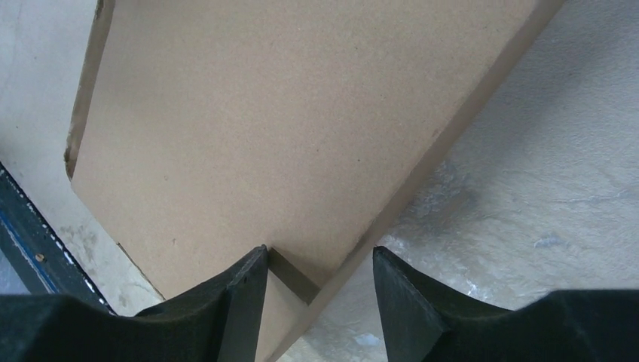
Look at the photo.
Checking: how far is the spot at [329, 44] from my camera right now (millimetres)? 123
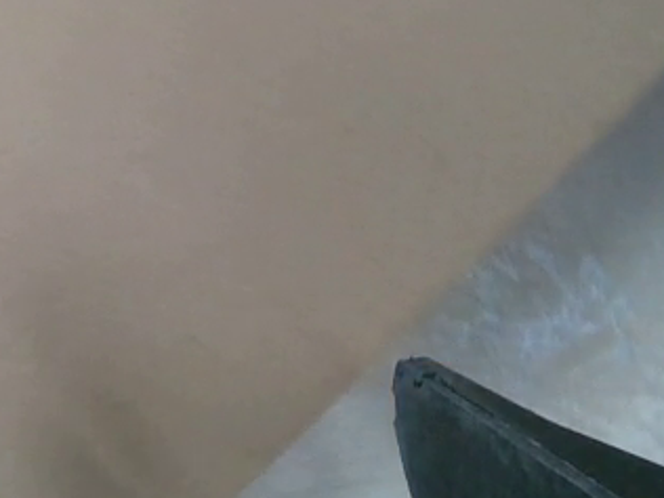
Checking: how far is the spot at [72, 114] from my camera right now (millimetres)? 180
